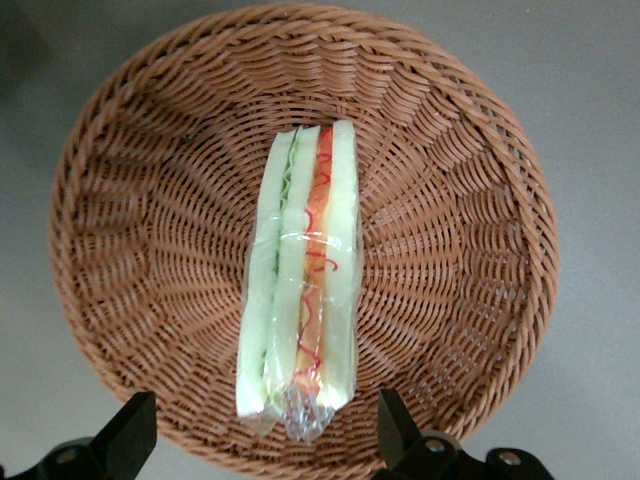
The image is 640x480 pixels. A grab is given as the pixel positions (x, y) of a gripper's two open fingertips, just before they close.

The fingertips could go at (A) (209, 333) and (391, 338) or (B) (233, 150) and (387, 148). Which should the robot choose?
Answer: A

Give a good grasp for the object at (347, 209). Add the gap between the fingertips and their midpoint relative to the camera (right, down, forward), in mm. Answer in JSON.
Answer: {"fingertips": [[227, 323], [371, 330]], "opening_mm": 66, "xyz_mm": [-11, 37, 177]}

